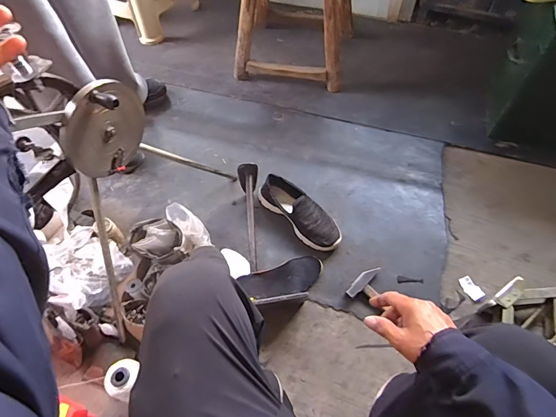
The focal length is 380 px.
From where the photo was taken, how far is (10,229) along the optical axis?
29.0 centimetres

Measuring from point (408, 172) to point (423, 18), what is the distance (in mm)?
672

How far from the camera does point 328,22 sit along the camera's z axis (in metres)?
1.115

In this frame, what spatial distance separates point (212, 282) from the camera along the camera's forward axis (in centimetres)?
54.6

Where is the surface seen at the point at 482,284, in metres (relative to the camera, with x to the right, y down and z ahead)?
(0.478, 0.177, 0.888)

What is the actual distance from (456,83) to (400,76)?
174mm

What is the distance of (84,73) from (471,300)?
1.020 m

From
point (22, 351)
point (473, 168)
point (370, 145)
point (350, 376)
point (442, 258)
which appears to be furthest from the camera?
point (370, 145)

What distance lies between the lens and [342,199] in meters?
1.058

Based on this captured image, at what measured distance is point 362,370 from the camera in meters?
0.808

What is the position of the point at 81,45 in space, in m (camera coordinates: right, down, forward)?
(-0.493, -0.409, 0.949)

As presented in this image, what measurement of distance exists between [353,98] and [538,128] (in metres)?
0.529

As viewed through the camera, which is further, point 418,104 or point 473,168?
point 418,104

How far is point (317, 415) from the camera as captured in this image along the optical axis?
0.775 meters

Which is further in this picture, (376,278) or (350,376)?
(376,278)

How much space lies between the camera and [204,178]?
1.094 meters

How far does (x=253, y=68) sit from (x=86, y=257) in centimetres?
81.0

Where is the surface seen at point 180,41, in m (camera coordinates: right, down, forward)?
(-0.360, -0.617, 1.399)

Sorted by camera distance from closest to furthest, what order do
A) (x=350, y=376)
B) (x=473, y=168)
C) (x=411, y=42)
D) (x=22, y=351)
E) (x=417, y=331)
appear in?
(x=22, y=351)
(x=417, y=331)
(x=350, y=376)
(x=473, y=168)
(x=411, y=42)

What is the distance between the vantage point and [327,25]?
44.13 inches

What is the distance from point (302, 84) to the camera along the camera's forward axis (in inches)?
50.60

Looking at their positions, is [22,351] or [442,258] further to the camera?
[442,258]

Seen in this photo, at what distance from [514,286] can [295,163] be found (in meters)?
0.644
